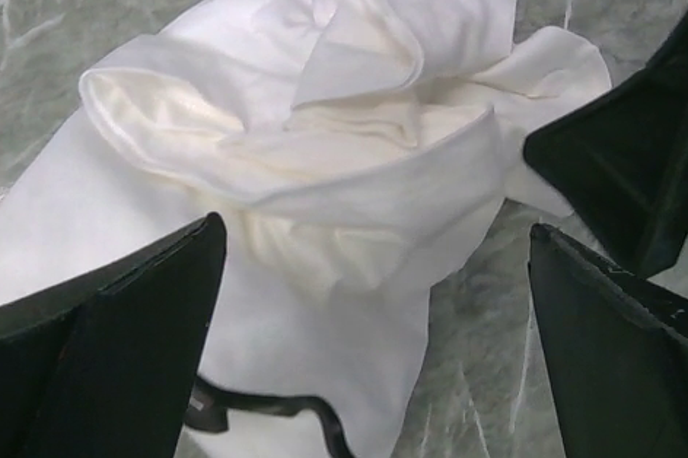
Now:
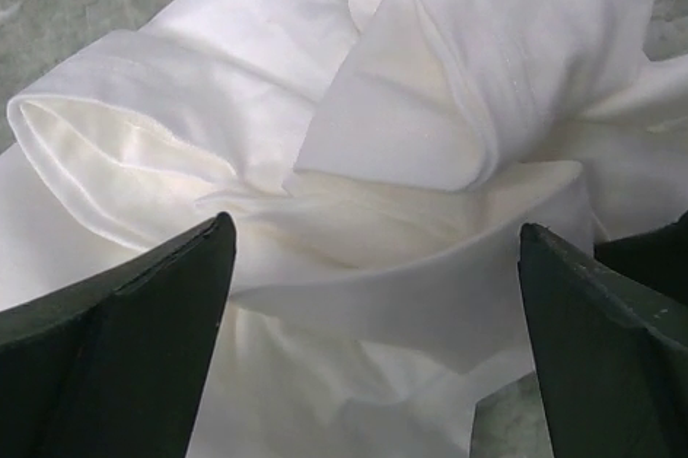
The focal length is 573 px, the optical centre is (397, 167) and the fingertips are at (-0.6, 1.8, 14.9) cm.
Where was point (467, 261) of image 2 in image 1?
[416, 168]
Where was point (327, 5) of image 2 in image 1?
[299, 22]
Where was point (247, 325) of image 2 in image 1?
[260, 229]
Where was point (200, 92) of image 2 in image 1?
[214, 75]
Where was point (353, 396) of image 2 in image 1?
[340, 279]
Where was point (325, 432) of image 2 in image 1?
[327, 312]
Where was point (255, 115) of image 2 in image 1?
[252, 94]
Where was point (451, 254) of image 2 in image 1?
[404, 163]
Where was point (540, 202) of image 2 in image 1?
[464, 129]
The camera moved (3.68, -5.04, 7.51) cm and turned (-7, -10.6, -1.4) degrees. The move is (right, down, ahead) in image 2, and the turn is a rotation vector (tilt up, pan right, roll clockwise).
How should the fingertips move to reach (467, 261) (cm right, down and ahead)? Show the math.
In image 1: (416, 168)
Lens distortion: small
With the camera's turn undone = (416, 168) rotated by (7, 10.6, 1.4) degrees = (526, 98)
Shift in y = 98 - 261 = -163 px
Pixels from centre = 98 - 167 = -69 px
Depth = (focal length * move down - pixels from centre * move ahead) / shift = (573 * (-5.04) - (-69) * 7.51) / (-163) = (-2887.92 - (-518.19)) / (-163) = -2369.73 / (-163) = 14.5 cm
Right of the camera = (x - centre x) * depth / focal length = (467 - 397) * 14.5 / 573 = 1.8 cm
Down from the camera = (y - centre y) * depth / focal length = (261 - 167) * 14.5 / 573 = 2.4 cm
From the fingertips = (right, down, depth) - fingertips = (1.8, 2.4, 14.5) - (-0.6, 1.8, 14.9) = (2.4, 0.6, -0.4) cm
Between the fingers? maybe
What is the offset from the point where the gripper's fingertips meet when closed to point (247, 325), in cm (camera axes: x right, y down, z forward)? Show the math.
In image 1: (260, 229)
Lens distortion: small
With the camera's turn undone = (260, 229) rotated by (7, 10.6, 1.4) degrees = (368, 156)
Shift in y = 156 - 325 = -169 px
Pixels from centre = 156 - 167 = -11 px
Depth = (focal length * move down - pixels from centre * move ahead) / shift = (573 * (-5.04) - (-11) * 7.51) / (-169) = (-2887.92 - (-82.61)) / (-169) = -2805.31 / (-169) = 16.6 cm
Right of the camera = (x - centre x) * depth / focal length = (247 - 397) * 16.6 / 573 = -4.3 cm
Down from the camera = (y - centre y) * depth / focal length = (325 - 167) * 16.6 / 573 = 4.6 cm
From the fingertips = (right, down, depth) - fingertips = (-4.3, 4.6, 16.6) - (-0.6, 1.8, 14.9) = (-3.7, 2.8, 1.7) cm
Between the fingers? no
